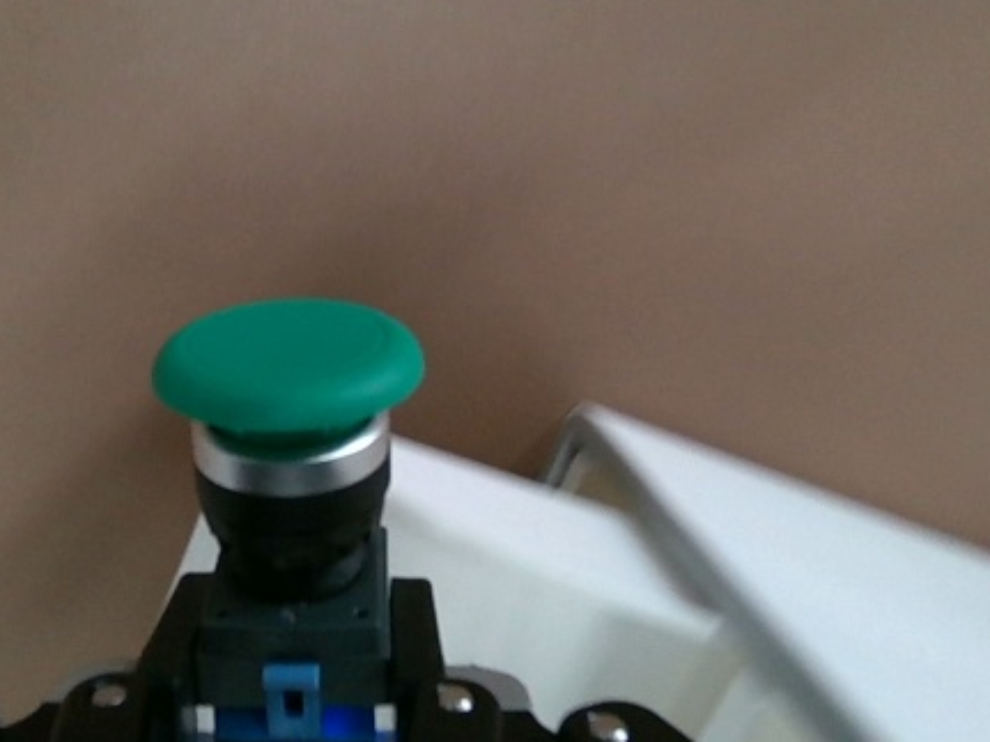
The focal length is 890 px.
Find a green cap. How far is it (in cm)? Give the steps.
Pixel: (295, 368)
Edges: (155, 368), (423, 368)
Apparent span = 423 - 155 = 268 px
True span: about 4.0 cm
Distance = focal length * true span / apparent span = 890 * 4.0 / 268 = 13.3 cm
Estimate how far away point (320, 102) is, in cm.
32.1
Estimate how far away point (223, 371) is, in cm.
12.8
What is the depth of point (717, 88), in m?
0.332
